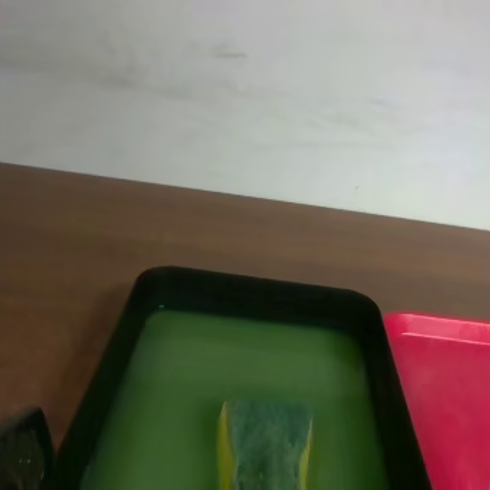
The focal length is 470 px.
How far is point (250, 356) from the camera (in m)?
0.354
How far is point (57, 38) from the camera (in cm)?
51.6
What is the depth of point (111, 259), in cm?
43.9
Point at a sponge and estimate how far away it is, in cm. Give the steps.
Position in the image: (263, 428)
Opposite edges: (218, 461), (307, 461)
Span in the image = 307 − 218 = 89 px
Physical span ≈ 4.9 cm
Depth = focal length × physical span / span in the image = 470 × 4.9 / 89 = 25.9 cm
